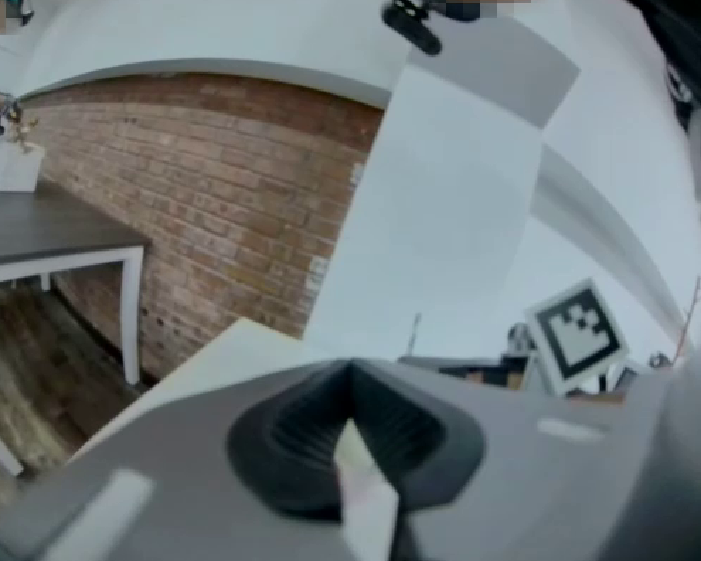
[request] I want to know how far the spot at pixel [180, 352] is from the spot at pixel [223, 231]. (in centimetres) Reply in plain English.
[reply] Somewhere around 53.5 cm.
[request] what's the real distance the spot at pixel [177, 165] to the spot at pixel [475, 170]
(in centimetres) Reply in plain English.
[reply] Close to 92.8 cm.
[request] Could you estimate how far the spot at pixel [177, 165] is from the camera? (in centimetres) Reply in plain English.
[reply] 56.6 cm, roughly.
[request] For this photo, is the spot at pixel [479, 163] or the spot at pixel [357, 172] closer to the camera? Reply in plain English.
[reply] Going with the spot at pixel [479, 163].
